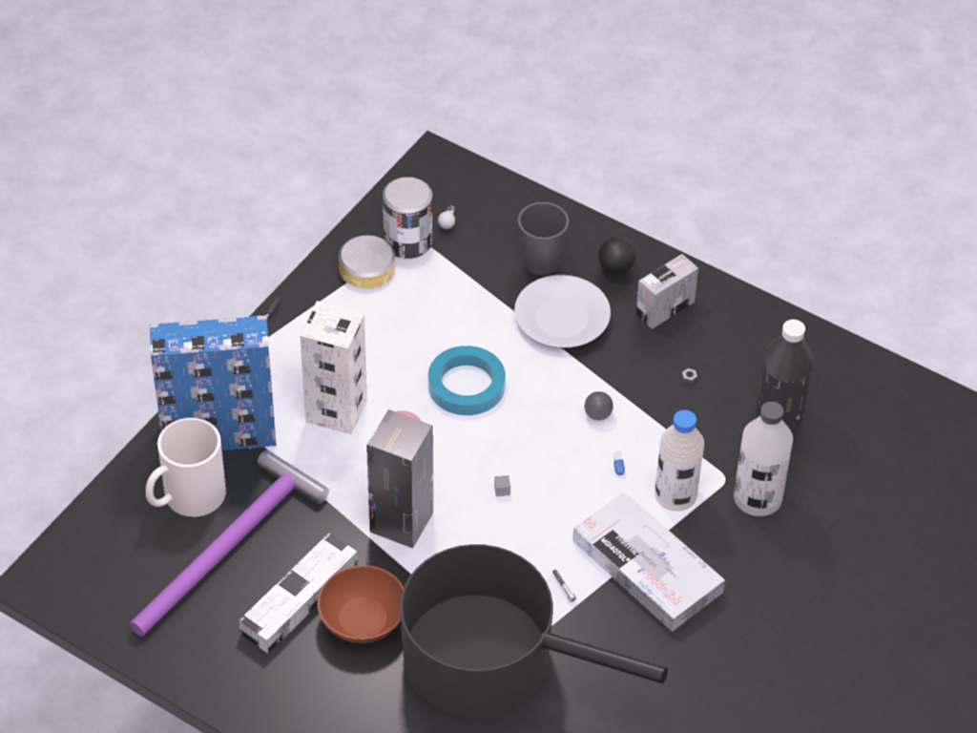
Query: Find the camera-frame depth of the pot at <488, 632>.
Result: 3.32 metres
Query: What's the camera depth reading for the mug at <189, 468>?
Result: 3.35 metres
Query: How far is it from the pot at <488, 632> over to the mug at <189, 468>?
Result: 0.46 metres
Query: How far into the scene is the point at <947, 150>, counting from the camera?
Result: 4.83 metres
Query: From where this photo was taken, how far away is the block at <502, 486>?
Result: 3.45 metres
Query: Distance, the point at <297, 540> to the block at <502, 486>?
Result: 0.30 metres
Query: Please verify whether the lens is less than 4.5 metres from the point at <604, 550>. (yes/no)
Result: yes
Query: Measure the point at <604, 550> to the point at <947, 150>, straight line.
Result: 1.77 metres
